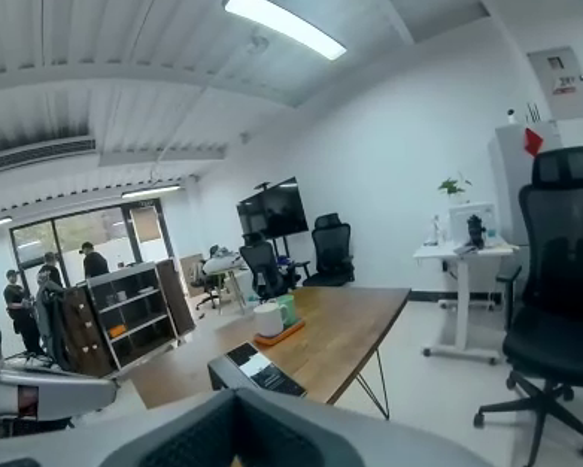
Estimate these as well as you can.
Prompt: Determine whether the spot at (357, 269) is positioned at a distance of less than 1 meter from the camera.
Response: No.

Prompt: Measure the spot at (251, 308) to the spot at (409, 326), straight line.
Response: 205.5 centimeters.

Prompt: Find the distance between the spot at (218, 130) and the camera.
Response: 322.3 centimeters.

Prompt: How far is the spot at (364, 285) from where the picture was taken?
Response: 257.4 centimeters.

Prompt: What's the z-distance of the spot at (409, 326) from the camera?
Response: 183.8 centimeters.

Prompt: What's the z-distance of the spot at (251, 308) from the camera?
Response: 307.0 centimeters.

